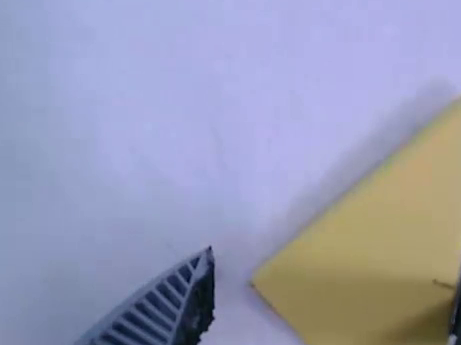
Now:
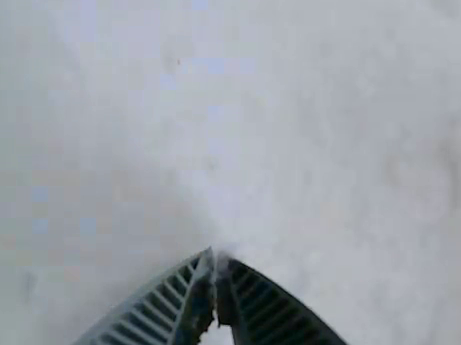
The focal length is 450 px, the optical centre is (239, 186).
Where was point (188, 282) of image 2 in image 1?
on the gripper
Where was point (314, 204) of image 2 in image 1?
out of view
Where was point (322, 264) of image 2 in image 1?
out of view
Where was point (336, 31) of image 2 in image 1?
out of view
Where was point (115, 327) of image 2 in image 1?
on the gripper
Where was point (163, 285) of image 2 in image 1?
on the gripper
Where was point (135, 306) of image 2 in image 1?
on the gripper
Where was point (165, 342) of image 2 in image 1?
on the gripper
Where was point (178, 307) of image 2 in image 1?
on the gripper
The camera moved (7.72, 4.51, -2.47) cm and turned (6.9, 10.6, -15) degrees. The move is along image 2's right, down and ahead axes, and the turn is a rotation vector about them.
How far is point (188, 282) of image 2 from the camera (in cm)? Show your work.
Same point in image 1: it moves with the camera, so can't triangulate
Depth by eye ≈ 11.5 cm
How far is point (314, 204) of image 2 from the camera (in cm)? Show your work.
Same point in image 1: out of view, so can't triangulate
Depth by eye ≈ 13.5 cm
